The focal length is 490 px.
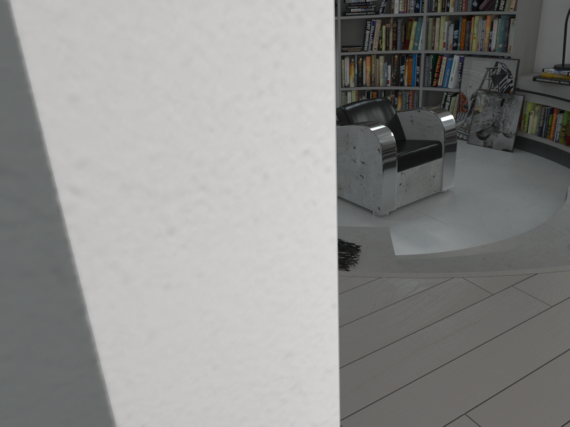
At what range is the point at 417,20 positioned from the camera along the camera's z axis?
5.41 metres

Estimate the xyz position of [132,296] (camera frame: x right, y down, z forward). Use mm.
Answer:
(-82, 52, 266)

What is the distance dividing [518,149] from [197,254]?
17.0 feet

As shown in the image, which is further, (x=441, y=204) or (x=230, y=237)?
(x=441, y=204)

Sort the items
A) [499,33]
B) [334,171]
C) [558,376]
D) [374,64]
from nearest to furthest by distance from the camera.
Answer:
1. [334,171]
2. [558,376]
3. [499,33]
4. [374,64]

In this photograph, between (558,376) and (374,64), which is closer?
(558,376)

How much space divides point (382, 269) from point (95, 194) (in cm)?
181

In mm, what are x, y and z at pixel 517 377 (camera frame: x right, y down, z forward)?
(545, 420, 1155)

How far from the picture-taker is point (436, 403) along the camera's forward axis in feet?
3.60

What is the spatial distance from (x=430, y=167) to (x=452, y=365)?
107 inches

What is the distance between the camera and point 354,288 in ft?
5.03

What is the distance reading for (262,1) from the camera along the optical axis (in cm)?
25

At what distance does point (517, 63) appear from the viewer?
466 cm

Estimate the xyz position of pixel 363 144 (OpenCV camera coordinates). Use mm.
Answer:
(559, -390, 3527)

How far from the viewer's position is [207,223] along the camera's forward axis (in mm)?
275

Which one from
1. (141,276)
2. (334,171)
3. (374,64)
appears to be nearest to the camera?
(141,276)

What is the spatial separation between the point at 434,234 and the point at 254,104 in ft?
10.6

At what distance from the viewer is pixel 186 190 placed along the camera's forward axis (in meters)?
0.26

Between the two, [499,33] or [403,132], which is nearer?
[403,132]

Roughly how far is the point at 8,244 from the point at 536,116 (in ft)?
16.9

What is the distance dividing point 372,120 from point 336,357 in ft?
12.2

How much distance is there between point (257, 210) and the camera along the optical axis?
0.95 ft

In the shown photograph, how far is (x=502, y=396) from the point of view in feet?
3.62
